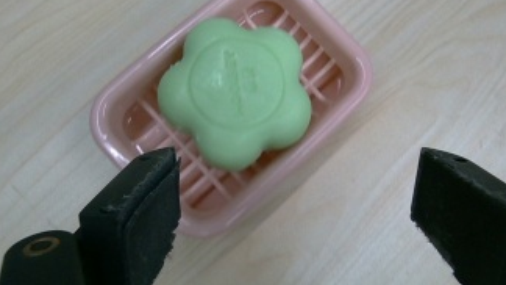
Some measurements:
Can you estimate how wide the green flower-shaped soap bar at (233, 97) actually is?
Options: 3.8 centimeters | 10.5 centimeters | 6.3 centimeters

6.3 centimeters

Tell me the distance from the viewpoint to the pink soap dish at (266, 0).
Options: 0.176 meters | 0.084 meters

0.176 meters

